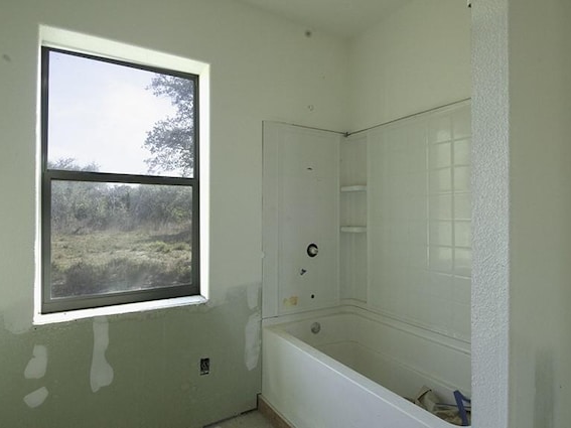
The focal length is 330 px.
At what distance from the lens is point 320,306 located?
2.61 m

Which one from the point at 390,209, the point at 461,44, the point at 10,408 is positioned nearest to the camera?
the point at 10,408

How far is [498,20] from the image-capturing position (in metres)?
0.91

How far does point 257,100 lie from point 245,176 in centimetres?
56

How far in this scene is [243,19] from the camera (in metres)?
2.29

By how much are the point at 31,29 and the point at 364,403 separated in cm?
248

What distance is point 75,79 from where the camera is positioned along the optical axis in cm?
196

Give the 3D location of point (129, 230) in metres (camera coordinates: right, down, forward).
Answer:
(-0.98, 0.10, 2.08)

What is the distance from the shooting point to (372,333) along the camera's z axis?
8.25ft

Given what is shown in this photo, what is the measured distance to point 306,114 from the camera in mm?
2555

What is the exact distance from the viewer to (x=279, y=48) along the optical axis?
243 centimetres

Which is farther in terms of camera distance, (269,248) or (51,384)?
(269,248)

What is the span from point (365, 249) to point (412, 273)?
1.49 feet

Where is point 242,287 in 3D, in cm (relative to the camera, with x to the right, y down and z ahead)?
(-30, 50, 226)

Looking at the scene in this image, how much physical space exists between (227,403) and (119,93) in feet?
6.95

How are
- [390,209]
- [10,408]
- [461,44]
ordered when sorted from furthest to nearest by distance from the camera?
[390,209] > [461,44] > [10,408]

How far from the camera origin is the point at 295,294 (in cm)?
248

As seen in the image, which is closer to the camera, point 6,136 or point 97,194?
point 6,136

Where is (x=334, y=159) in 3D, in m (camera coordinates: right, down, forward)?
(0.40, -0.44, 2.69)

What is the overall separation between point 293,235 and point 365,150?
0.88 metres

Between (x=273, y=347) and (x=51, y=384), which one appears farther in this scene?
(x=273, y=347)

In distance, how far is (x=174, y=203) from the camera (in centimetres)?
222

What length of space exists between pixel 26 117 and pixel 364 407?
2.19 metres
